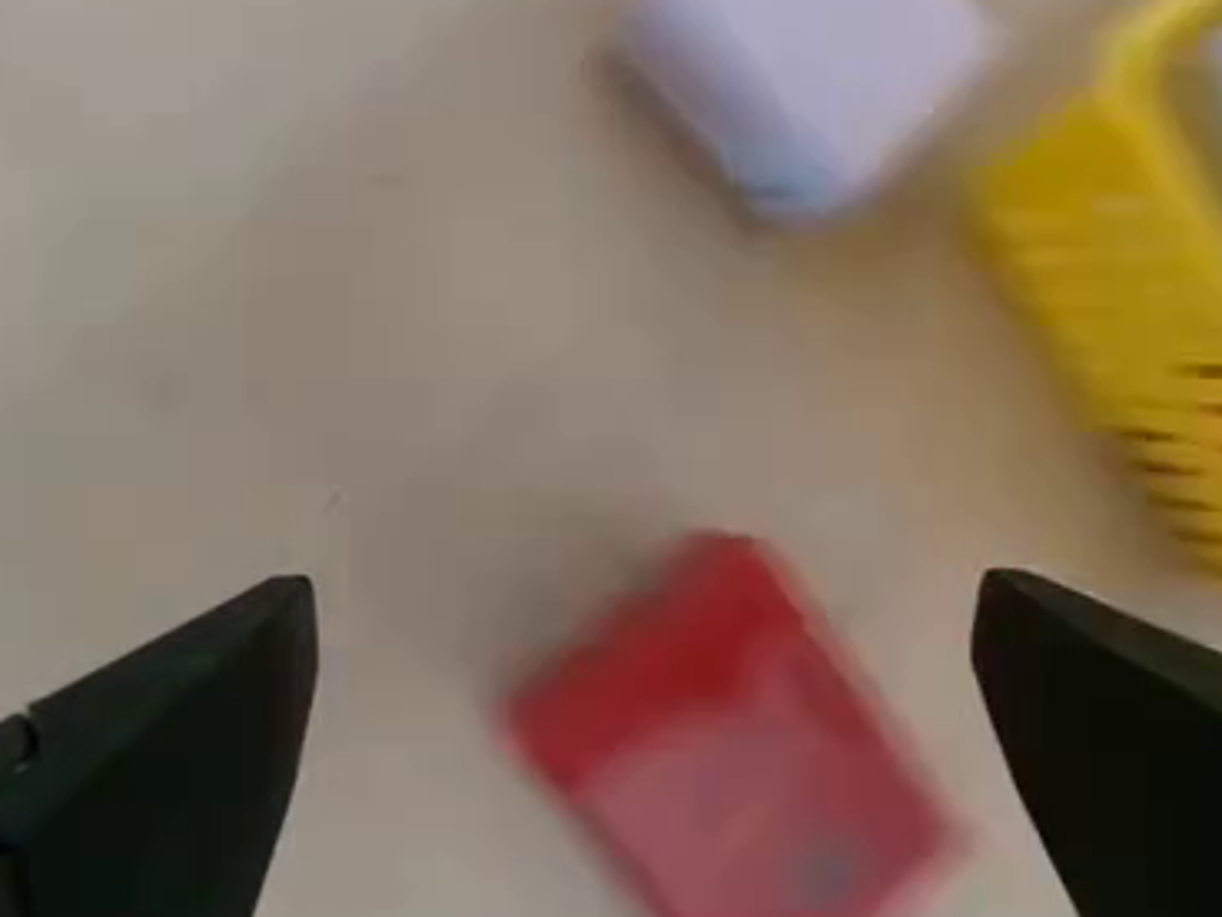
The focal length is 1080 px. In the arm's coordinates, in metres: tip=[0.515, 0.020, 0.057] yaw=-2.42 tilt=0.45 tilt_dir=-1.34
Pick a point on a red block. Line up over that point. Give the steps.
Red block: at (728, 769)
Going straight down, the gripper lands at: (534, 570)
Gap right in the image ≈ 0.023 m
Gap up in the image ≈ -0.027 m
Image right, in the arm's axes = (cos(yaw), sin(yaw)) = (cos(-2.42), sin(-2.42)) = (-0.751, -0.661)
Image up, in the arm's axes = (-sin(yaw), cos(yaw)) = (0.661, -0.751)
Move = gap right × image right + gap up × image up = 0.023 × (-0.751, -0.661) + (-0.027) × (0.661, -0.751) = (-0.035, 0.005) m
Target = tip + move = (0.515, 0.020) + (-0.035, 0.005) = (0.480, 0.025) m
Distance to move = √((-0.035)² + 0.005²) = 0.035 m
Already lined up (within 0.02 m)? 0.035 ≥ 0.02, so no
